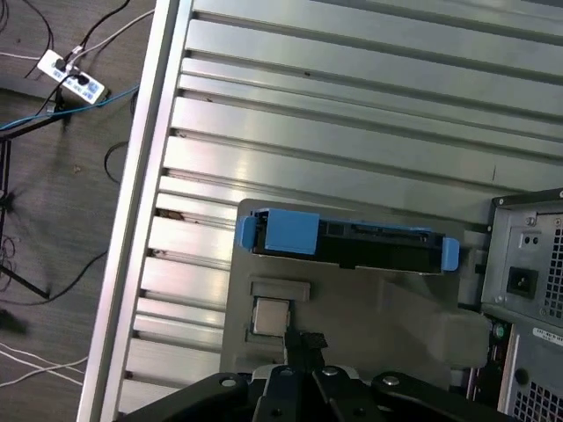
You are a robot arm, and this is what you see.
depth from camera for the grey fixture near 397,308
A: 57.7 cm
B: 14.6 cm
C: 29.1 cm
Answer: C
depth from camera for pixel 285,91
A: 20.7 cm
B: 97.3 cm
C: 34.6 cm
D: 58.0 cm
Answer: C
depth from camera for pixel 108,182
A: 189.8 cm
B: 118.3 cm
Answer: B
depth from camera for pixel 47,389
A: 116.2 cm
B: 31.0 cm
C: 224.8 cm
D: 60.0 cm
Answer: A
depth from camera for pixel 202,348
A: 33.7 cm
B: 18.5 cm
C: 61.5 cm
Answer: A
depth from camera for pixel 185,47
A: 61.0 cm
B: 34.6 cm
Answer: B
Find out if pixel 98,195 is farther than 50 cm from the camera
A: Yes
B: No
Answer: A
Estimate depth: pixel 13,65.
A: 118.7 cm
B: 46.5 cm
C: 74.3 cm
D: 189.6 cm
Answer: A
